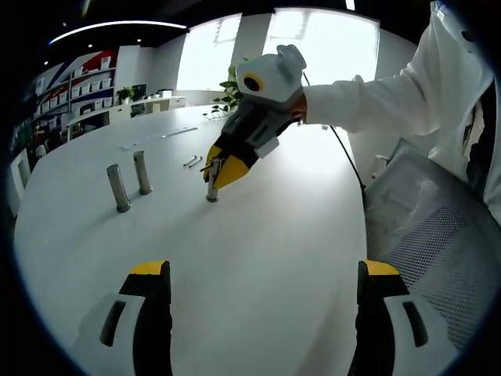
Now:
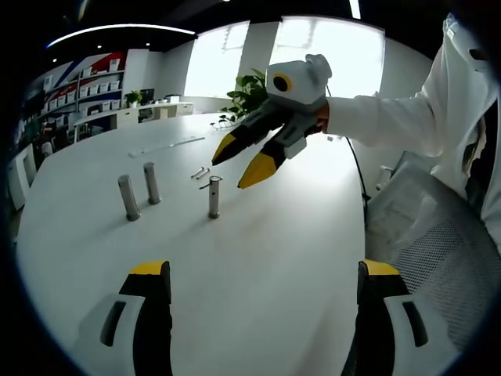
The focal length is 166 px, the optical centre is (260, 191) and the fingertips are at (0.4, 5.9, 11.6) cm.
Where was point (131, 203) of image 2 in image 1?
[120, 194]
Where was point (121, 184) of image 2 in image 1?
[110, 174]
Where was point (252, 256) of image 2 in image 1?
[250, 244]
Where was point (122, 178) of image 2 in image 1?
[111, 168]
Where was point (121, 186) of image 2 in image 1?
[110, 176]
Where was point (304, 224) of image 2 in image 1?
[301, 210]
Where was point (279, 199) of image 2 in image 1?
[274, 186]
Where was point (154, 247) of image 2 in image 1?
[147, 239]
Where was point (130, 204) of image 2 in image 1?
[120, 194]
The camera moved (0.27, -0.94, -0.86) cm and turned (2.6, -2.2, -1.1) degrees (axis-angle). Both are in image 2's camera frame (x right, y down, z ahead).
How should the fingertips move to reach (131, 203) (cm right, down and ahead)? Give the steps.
Same point in image 1: (120, 194)
Lens distortion: too large to triangulate
Depth by eye ≈ 18.1 cm
Right of the camera ≈ -18.2 cm
Down from the camera ≈ 1.6 cm
From the fingertips = (right, down, depth) − fingertips = (-18.2, 1.6, 18.1) − (0.4, 5.9, 11.6) = (-18.6, -4.3, 6.5) cm
If I closed now, would that point be between the fingertips? no
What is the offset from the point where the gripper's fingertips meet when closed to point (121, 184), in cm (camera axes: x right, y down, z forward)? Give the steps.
Same point in image 1: (110, 174)
Lens distortion: too large to triangulate
Depth by eye ≈ 16.1 cm
Right of the camera ≈ -18.3 cm
Down from the camera ≈ -0.9 cm
From the fingertips = (right, down, depth) − fingertips = (-18.3, -0.9, 16.1) − (0.4, 5.9, 11.6) = (-18.7, -6.8, 4.5) cm
If I closed now, would that point be between the fingertips? no
